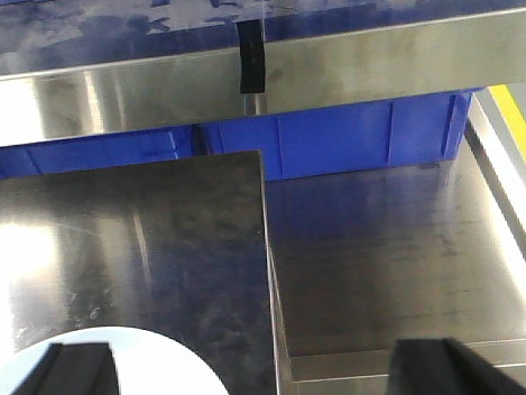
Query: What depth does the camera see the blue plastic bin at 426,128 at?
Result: Around 1000 millimetres
